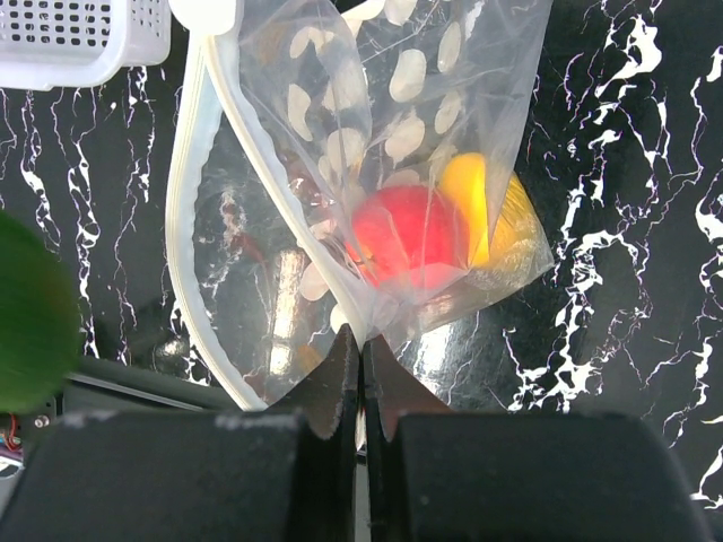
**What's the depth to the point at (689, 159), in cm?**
32.4 centimeters

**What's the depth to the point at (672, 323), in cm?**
34.9 centimeters

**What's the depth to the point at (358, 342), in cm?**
12.4 centimeters

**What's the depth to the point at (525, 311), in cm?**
36.9 centimeters

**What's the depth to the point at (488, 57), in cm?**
33.5 centimeters

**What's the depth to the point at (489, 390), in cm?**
38.9 centimeters

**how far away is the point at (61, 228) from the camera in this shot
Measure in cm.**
44.2 centimeters

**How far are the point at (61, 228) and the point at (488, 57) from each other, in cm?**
43.2 centimeters

